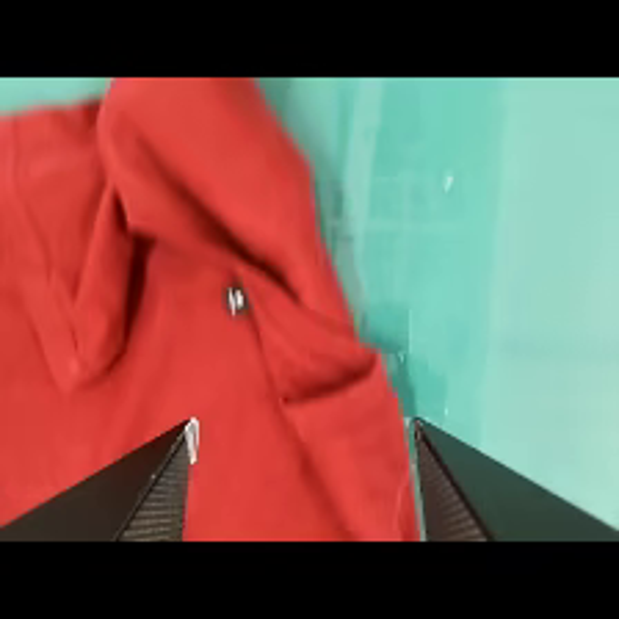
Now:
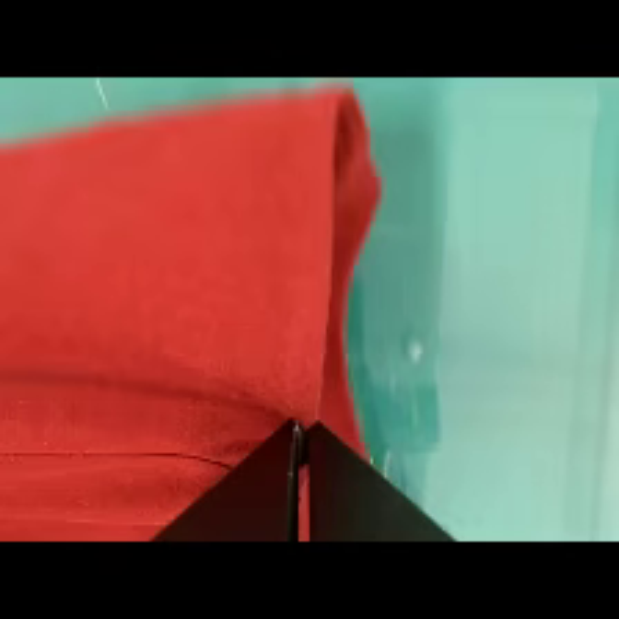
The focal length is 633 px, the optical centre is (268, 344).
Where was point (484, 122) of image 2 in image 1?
out of view
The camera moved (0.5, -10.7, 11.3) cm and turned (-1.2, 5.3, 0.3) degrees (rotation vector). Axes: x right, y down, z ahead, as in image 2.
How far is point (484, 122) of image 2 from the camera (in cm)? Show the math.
In image 1: out of view, so can't triangulate
Depth by eye ≈ 25.0 cm
